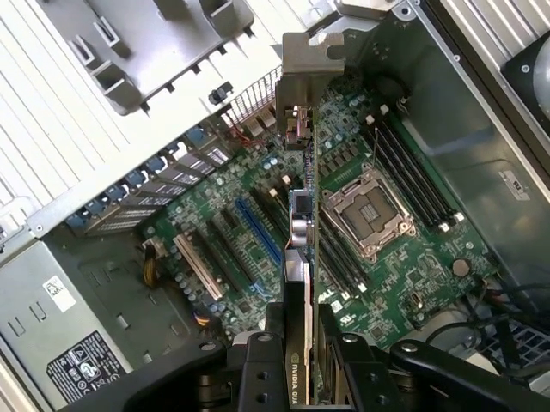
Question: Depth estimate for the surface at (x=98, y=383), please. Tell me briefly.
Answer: That's 25.4cm.

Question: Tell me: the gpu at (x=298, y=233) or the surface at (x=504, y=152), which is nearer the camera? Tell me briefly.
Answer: That's the gpu at (x=298, y=233).

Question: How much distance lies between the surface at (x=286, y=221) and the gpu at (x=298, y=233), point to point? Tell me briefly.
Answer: Just about 22.7cm.

